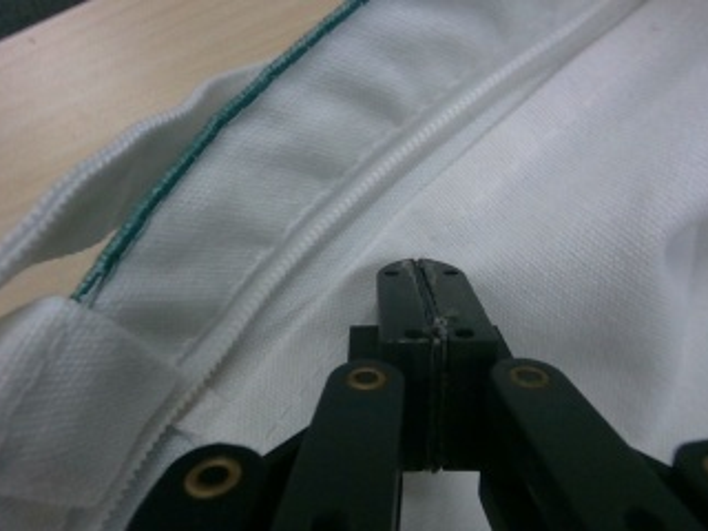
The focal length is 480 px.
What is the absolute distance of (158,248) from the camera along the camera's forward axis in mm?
129

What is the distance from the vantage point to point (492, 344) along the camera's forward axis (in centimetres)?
7.9

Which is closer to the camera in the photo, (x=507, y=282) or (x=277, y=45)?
(x=507, y=282)

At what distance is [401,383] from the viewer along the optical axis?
0.232 feet

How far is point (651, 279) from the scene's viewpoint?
0.14m

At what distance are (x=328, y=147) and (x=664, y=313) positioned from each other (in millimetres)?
123

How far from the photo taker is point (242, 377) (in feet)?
0.49

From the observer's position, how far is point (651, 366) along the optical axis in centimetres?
15.6

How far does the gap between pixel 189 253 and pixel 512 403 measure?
0.10 m

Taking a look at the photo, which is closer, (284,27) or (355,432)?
(355,432)

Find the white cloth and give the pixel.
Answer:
(627, 167)

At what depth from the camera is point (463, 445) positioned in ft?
0.27

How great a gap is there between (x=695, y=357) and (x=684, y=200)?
0.06m

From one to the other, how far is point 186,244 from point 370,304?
0.184 feet

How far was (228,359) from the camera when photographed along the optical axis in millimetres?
151

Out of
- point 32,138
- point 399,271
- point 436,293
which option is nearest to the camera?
point 436,293

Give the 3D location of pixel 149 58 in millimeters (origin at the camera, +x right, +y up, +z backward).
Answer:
(-105, 106, -251)

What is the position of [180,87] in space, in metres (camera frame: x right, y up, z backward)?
(-0.086, 0.089, -0.243)
